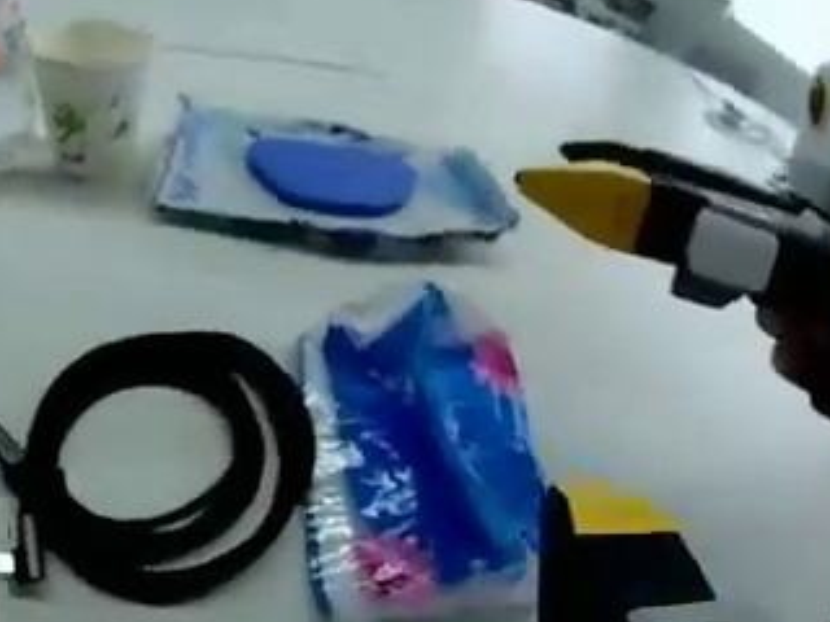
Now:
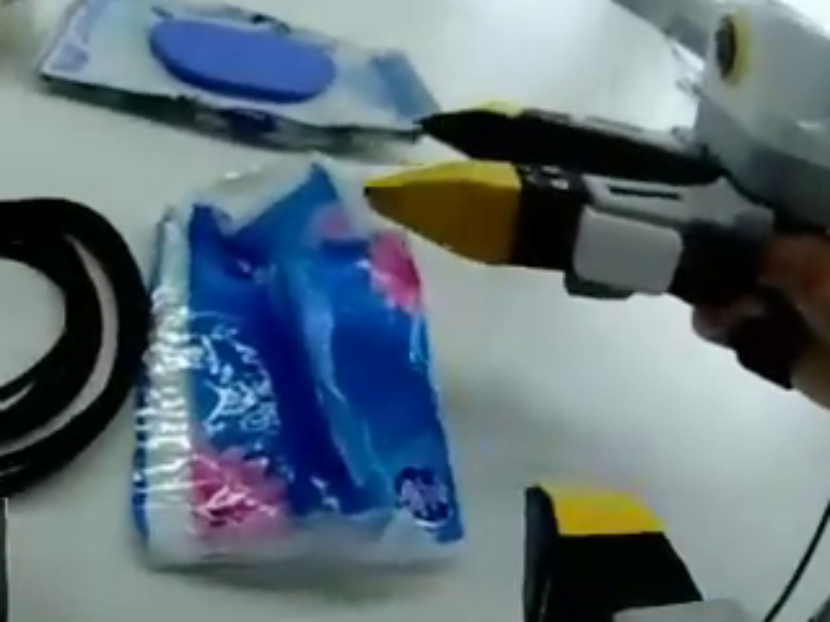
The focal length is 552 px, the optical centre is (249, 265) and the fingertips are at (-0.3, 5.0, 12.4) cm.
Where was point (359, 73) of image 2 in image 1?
[435, 177]
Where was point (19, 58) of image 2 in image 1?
[130, 188]
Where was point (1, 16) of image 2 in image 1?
[109, 149]
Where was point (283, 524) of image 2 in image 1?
[437, 587]
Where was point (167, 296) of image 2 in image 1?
[317, 408]
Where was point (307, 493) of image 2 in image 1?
[454, 559]
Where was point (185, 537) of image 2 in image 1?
[359, 608]
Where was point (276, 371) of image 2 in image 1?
[415, 463]
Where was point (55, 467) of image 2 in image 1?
[242, 567]
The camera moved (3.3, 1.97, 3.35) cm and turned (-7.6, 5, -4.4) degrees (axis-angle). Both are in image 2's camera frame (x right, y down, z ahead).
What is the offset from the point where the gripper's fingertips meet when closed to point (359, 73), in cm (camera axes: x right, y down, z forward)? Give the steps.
Match in image 1: (435, 177)
Lens distortion: too large to triangulate
Depth by eye ≈ 31.9 cm
Right of the camera ≈ 6.7 cm
Down from the camera ≈ -11.7 cm
From the fingertips = (right, down, depth) − fingertips = (6.7, -11.7, 31.9) − (-0.3, 5.0, 12.4) = (7.0, -16.7, 19.5) cm
Is that point where the fingertips would close? no
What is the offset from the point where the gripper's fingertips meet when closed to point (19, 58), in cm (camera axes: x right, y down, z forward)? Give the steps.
Match in image 1: (130, 188)
Lens distortion: too large to triangulate
Depth by eye ≈ 26.9 cm
Right of the camera ≈ -12.7 cm
Down from the camera ≈ -11.4 cm
From the fingertips = (right, down, depth) − fingertips = (-12.7, -11.4, 26.9) − (-0.3, 5.0, 12.4) = (-12.4, -16.4, 14.5) cm
Is that point where the fingertips would close? no
